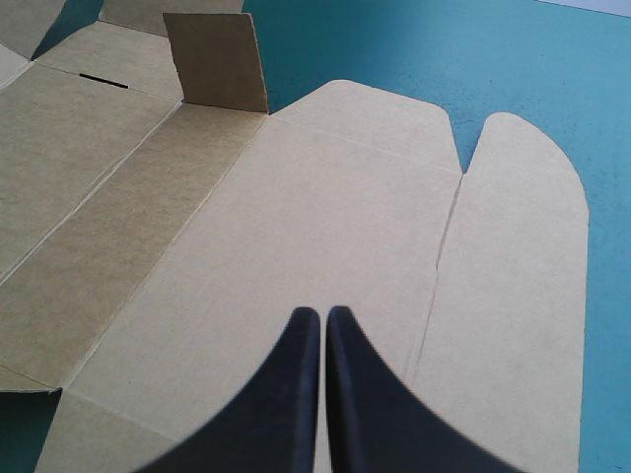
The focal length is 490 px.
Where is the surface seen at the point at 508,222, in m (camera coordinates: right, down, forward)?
(0.153, 0.007, 0.385)

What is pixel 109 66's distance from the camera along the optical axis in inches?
20.19

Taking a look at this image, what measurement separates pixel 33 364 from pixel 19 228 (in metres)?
0.117

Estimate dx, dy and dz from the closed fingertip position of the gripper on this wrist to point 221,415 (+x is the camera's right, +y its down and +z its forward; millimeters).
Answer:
(-15, -2, -48)

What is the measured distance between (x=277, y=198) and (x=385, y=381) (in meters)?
0.315

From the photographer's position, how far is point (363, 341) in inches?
3.93

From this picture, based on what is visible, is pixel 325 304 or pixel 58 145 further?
pixel 58 145

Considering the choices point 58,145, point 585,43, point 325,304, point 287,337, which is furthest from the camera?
point 585,43

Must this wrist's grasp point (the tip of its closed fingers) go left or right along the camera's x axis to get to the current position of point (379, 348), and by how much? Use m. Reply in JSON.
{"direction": "right", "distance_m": 0.040}

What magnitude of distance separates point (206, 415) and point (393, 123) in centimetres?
30.5

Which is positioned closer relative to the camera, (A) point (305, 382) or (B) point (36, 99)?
(A) point (305, 382)

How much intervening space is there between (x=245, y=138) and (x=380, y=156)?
0.404 feet

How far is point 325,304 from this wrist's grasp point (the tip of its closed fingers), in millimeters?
210

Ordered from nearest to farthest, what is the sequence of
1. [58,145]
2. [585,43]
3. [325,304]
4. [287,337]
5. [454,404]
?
[287,337] < [454,404] < [325,304] < [58,145] < [585,43]

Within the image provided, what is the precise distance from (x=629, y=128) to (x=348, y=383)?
1.639ft

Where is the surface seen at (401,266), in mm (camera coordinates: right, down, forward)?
(63, 39, 354)

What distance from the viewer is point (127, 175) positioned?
1.333 ft

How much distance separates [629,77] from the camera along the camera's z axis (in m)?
0.530

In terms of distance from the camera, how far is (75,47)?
53.4cm

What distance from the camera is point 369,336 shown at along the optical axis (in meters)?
0.316

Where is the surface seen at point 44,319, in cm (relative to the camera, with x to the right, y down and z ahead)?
(-17.3, 6.8, 31.6)

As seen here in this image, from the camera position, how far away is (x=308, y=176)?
1.351 feet

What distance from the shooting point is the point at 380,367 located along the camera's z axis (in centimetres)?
9.0

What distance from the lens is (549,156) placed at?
438mm

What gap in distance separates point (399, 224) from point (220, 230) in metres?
0.139

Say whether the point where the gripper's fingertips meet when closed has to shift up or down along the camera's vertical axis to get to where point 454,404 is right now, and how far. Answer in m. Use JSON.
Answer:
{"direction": "down", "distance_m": 0.081}

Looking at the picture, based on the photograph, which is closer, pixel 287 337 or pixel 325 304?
pixel 287 337
